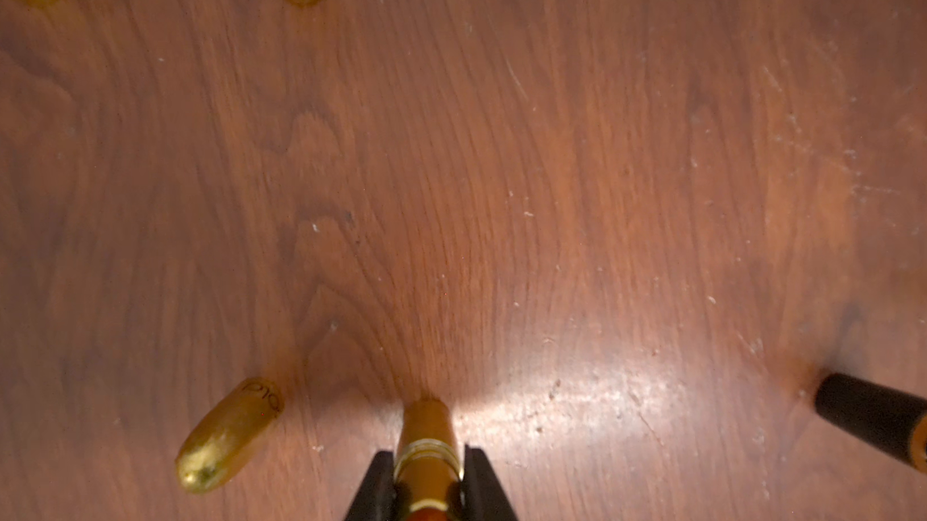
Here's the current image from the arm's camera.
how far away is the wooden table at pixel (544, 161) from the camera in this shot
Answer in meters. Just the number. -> 0.133
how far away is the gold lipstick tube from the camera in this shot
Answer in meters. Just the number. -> 0.077
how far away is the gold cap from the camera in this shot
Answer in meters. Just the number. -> 0.109
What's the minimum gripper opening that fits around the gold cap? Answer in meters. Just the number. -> 0.017
